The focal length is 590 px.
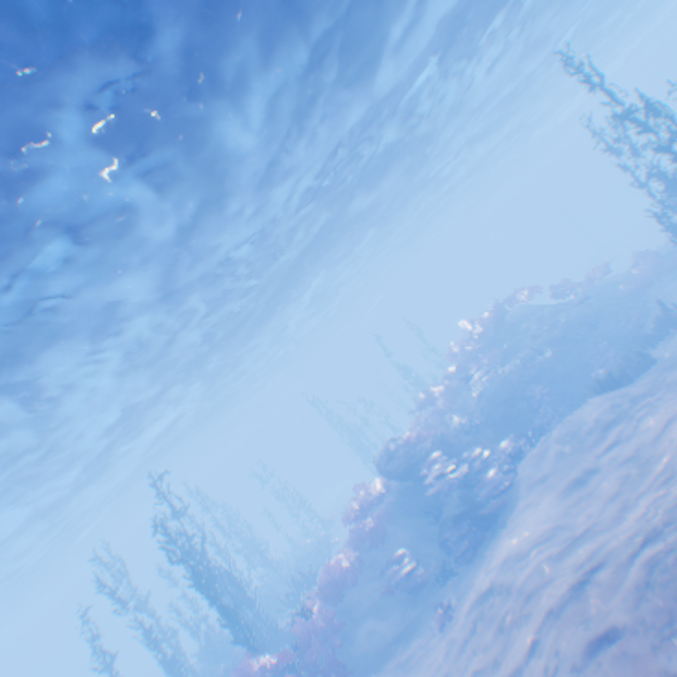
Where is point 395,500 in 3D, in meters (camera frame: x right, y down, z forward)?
(1.95, 5.73, 21.89)

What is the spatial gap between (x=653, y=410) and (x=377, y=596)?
9.52m

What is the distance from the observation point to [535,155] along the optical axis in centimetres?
7392

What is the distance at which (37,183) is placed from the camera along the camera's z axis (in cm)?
1097

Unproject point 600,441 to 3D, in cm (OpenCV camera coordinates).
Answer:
(612, 237, 1476)

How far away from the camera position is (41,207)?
38.2ft

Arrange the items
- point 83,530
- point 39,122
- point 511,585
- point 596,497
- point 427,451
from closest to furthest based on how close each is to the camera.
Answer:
point 39,122
point 511,585
point 596,497
point 427,451
point 83,530

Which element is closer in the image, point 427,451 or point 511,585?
point 511,585

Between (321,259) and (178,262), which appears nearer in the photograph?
(178,262)

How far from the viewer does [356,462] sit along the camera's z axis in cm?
7014

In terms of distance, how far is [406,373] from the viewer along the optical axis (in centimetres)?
4082

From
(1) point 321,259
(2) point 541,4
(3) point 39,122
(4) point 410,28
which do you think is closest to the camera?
(3) point 39,122

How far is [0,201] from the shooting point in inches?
418

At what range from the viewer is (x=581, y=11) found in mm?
32025

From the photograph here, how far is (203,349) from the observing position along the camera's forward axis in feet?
102

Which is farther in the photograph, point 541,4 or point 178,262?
point 541,4

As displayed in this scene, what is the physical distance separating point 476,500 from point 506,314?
14082 mm

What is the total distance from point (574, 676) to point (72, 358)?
16.6 meters

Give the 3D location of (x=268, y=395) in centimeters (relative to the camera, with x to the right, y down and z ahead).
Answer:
(-881, 673, 7216)

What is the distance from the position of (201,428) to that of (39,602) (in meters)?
38.7

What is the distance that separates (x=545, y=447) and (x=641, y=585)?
8.06m

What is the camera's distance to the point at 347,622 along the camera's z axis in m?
18.0

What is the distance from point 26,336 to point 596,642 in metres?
14.6
